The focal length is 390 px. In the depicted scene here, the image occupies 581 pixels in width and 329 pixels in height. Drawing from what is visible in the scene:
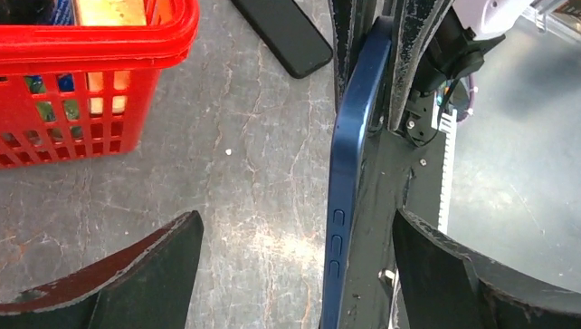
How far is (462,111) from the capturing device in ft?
1.912

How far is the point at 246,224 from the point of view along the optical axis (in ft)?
1.408

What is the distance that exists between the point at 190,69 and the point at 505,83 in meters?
0.510

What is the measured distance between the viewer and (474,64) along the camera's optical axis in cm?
45.4

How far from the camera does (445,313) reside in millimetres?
95

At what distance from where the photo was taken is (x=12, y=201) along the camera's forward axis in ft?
1.198

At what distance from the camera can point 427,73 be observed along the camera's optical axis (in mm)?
519

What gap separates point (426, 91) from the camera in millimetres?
549

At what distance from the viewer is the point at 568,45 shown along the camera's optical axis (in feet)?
2.422

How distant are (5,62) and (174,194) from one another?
0.817ft

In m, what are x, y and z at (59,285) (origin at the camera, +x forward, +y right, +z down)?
(0.082, -0.048, 0.025)

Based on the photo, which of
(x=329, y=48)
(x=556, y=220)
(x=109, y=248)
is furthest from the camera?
(x=556, y=220)

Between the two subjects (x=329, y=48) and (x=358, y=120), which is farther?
(x=329, y=48)

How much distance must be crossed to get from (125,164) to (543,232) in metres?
0.578

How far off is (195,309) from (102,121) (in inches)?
7.87

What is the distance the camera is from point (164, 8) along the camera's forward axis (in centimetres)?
22.8

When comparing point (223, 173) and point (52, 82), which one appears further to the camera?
point (223, 173)

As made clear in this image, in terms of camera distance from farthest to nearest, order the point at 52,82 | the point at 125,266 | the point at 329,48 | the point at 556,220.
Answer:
1. the point at 556,220
2. the point at 329,48
3. the point at 52,82
4. the point at 125,266

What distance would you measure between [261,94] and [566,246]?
1.657 feet

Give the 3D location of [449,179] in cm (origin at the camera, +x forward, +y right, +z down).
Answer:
(53.9, 22.2, 2.2)

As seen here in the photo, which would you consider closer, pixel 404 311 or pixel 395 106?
pixel 395 106

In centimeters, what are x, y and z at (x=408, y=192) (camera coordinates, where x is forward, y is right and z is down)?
(50.9, 15.5, 3.7)
